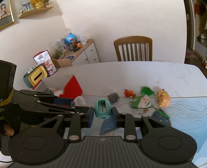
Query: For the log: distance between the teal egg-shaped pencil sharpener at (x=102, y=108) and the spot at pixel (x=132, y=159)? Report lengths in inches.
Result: 4.2 inches.
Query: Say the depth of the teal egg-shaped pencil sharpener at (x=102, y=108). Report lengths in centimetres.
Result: 14.2 centimetres.
